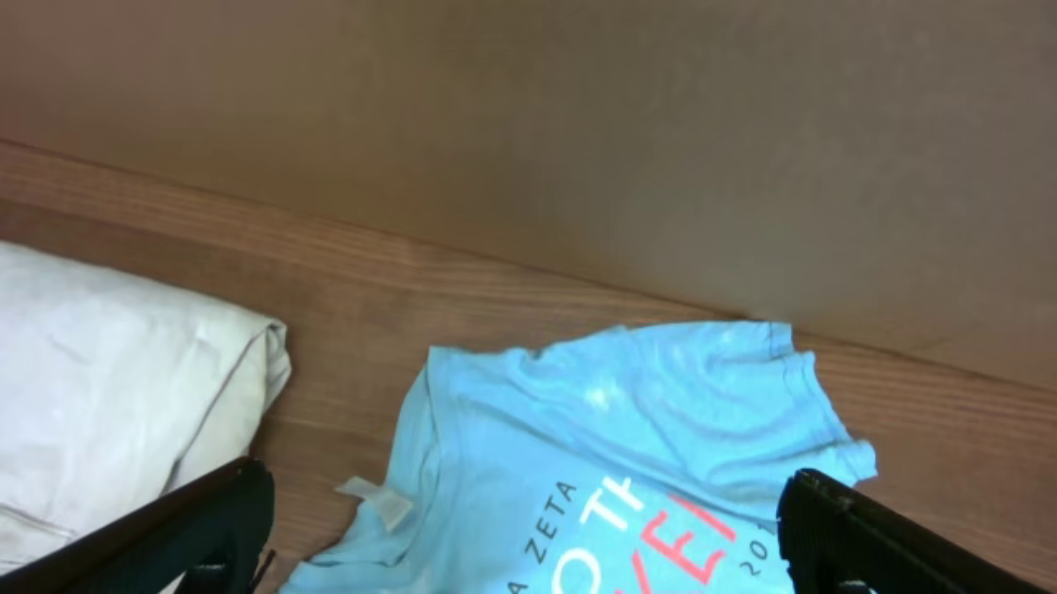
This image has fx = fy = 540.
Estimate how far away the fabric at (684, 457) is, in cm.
41.7
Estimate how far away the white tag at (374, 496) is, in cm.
38.6
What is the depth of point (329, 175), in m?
0.38
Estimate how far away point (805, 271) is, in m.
0.36
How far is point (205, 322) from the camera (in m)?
0.34
